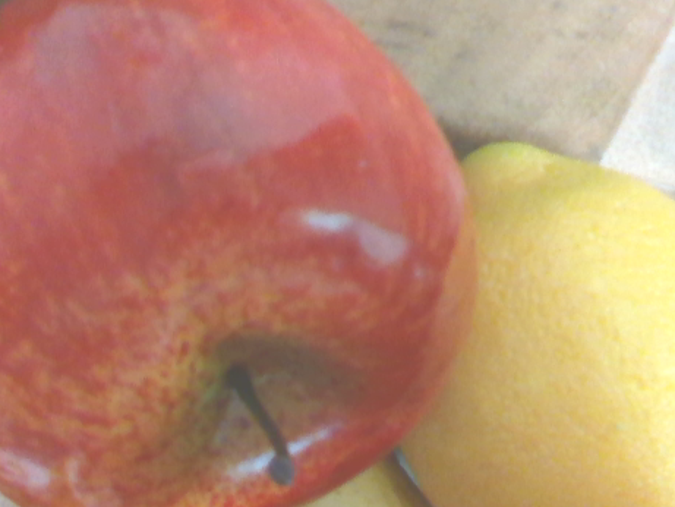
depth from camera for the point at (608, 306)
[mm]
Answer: 145 mm
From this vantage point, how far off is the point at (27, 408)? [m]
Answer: 0.112 m
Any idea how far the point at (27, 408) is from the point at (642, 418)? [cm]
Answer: 9.1 cm
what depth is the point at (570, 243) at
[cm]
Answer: 15.0 cm
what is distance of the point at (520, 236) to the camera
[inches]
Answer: 6.0 in
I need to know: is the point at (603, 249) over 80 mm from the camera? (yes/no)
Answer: Yes
